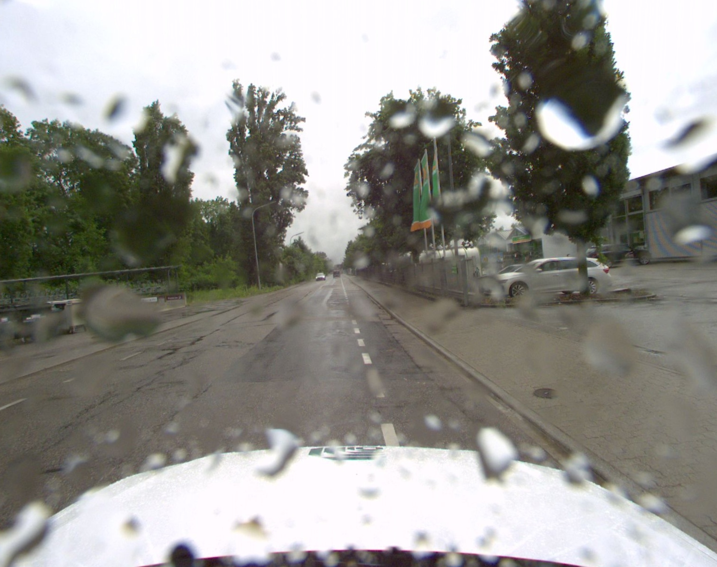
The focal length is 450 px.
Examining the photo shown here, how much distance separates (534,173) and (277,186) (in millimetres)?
47576

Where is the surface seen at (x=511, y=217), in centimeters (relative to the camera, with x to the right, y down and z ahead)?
(548, -237, 1657)

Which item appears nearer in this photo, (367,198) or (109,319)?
(109,319)

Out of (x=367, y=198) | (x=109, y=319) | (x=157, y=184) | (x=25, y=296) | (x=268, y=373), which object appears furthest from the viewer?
(x=157, y=184)

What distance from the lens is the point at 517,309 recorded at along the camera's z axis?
14.1 metres

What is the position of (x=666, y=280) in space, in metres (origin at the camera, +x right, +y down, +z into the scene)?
(13.88, -0.15, 21.12)

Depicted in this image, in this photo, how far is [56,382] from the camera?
25.6 ft

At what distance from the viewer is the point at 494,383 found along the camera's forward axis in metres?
6.22

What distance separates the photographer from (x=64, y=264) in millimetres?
48288

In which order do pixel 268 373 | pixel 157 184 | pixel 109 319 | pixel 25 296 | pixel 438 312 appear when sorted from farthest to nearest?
pixel 157 184, pixel 25 296, pixel 109 319, pixel 438 312, pixel 268 373

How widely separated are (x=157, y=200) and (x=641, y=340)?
6538 centimetres

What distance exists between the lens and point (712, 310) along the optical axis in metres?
10.7

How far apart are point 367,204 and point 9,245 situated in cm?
3348

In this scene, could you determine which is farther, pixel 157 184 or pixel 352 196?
pixel 157 184

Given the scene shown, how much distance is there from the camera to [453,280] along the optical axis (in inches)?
701

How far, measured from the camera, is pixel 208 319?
20.0 m

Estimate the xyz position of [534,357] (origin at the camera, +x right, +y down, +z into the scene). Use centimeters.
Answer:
(269, 112, 710)

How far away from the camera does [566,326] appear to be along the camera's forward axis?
31.9 ft

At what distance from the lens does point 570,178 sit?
14210 mm

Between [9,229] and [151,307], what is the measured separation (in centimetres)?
1899

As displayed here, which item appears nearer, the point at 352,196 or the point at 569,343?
the point at 569,343

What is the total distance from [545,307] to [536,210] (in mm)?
3384

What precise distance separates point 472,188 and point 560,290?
10.2 m
